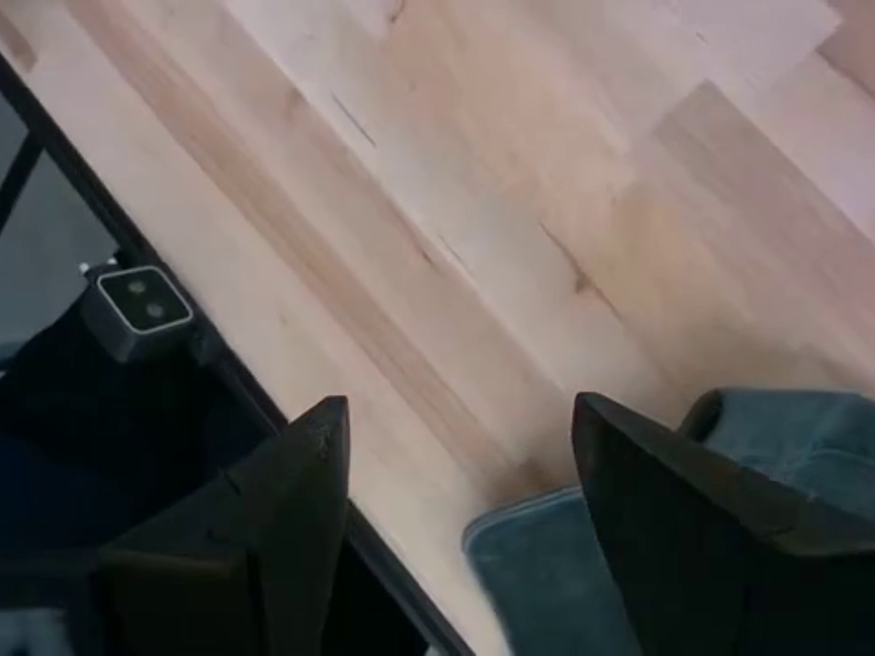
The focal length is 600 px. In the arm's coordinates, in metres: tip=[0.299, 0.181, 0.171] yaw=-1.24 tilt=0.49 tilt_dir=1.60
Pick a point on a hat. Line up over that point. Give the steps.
Hat: at (832, 443)
Going straight down, the gripper lands at: (622, 287)
Error right in the picture ≈ 0.084 m
Error up in the picture ≈ -0.051 m
Picture right, in the arm's axes = (cos(yaw), sin(yaw)) = (cos(-1.24), sin(-1.24)) = (0.325, -0.946)
Picture up, in the arm's axes = (-sin(yaw), cos(yaw)) = (0.946, 0.325)
Move = error right · picture right + error up · picture up = 0.084 · (0.325, -0.946) + (-0.051) · (0.946, 0.325) = (-0.021, -0.096) m
Goal = tip + move = (0.299, 0.181) + (-0.021, -0.096) = (0.278, 0.085) m
Length of the move = √((-0.021)² + (-0.096)²) = 0.098 m
Lined up before moving (within 0.02 m)? 0.098 ≥ 0.02, so no
